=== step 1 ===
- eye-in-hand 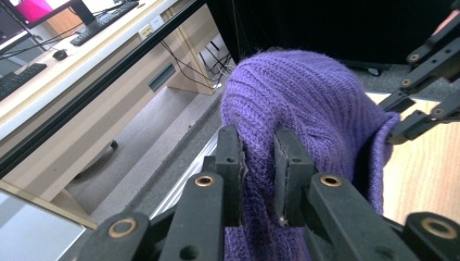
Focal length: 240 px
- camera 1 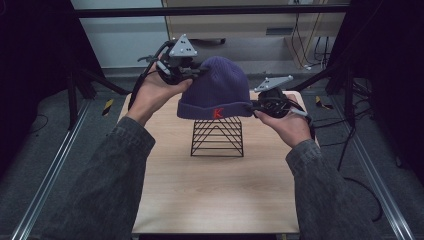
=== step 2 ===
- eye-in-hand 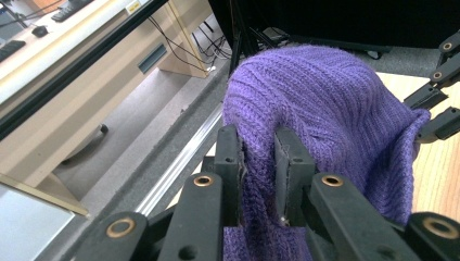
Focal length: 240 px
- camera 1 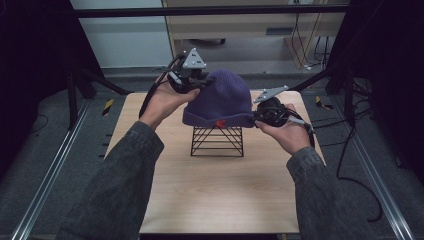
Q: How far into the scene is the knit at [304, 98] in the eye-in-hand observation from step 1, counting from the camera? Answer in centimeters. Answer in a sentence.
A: That's 12.1 centimeters.
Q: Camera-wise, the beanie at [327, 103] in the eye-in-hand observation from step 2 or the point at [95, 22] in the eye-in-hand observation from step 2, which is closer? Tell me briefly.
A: the beanie at [327, 103] in the eye-in-hand observation from step 2
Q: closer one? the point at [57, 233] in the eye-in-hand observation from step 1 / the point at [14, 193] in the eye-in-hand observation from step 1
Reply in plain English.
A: Going with the point at [14, 193] in the eye-in-hand observation from step 1.
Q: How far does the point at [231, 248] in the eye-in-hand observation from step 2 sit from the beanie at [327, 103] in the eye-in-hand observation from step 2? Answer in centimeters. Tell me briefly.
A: 8.5 centimeters
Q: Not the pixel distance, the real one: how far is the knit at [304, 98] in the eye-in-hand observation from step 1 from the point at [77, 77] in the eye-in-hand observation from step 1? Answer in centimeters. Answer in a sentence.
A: I get 118.4 centimeters.
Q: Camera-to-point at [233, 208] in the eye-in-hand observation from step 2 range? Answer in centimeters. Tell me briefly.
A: Looks like 8.0 centimeters.
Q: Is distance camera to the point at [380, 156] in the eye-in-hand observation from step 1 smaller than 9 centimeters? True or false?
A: False.
